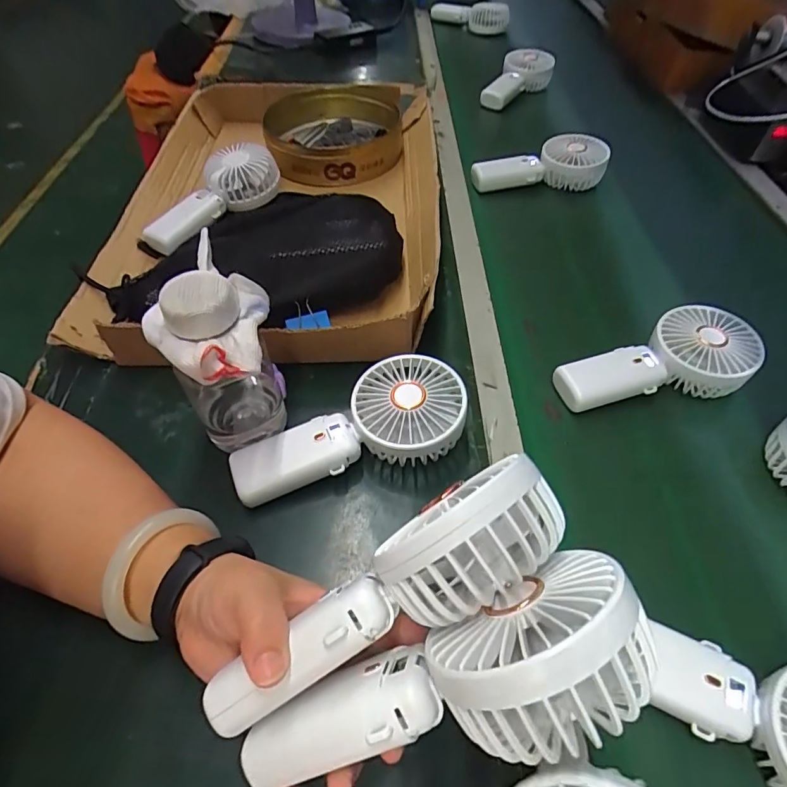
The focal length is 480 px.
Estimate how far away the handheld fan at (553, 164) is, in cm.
68.8
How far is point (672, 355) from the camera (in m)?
0.415
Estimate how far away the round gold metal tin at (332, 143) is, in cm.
69.0
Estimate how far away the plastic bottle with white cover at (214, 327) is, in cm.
34.0
